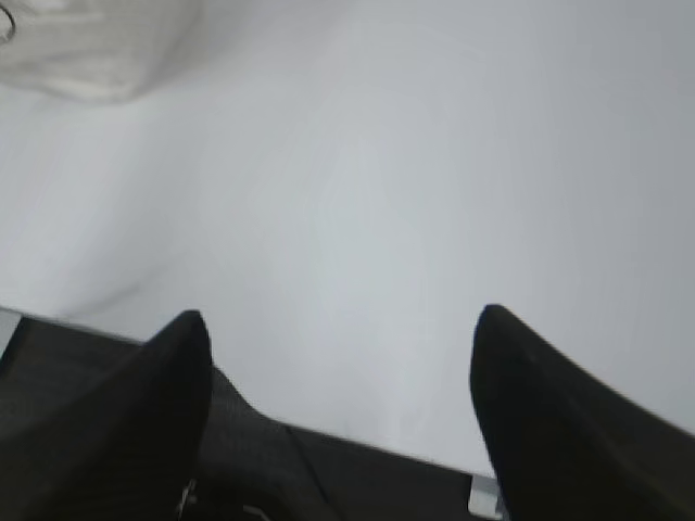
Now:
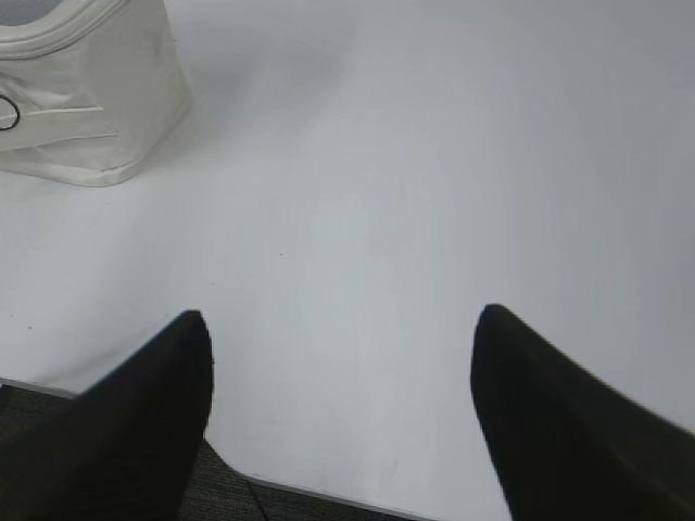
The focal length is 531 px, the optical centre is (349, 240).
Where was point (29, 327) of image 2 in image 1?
[43, 257]
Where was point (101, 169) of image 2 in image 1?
[107, 85]
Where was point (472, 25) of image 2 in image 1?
out of view
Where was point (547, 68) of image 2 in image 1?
out of view
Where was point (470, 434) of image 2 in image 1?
hidden
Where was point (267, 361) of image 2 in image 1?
[288, 303]
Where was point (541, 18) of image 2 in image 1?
out of view
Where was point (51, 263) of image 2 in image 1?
[61, 188]
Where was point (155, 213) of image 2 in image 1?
[167, 135]
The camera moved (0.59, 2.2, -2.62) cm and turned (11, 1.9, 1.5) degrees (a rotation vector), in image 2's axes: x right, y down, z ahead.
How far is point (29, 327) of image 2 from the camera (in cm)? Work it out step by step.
Same point in image 1: (43, 257)
Lens distortion: small
With the camera's turn undone = (43, 257) rotated by (-11, -1.9, -1.5) degrees = (12, 371)
Shift in y = 371 - 327 = 44 px
Pixels from centre = 371 - 240 = 131 px
Depth = (focal length · move down - pixels from centre · move ahead) / shift = (531 · 2.2 - 131 · (-2.62)) / 44 = (1168.2 - (-343.22)) / 44 = 1511.42 / 44 = 34.4 cm
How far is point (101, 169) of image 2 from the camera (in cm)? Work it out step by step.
Same point in image 1: (107, 85)
Lens distortion: small
With the camera's turn undone = (107, 85) rotated by (-11, -1.9, -1.5) degrees = (92, 196)
Shift in y = 196 - 169 = 27 px
Pixels from centre = 196 - 240 = -44 px
Depth = (focal length · move down - pixels from centre · move ahead) / shift = (531 · 2.2 - (-44) · (-2.62)) / 27 = (1168.2 - 115.28) / 27 = 1052.92 / 27 = 39.0 cm
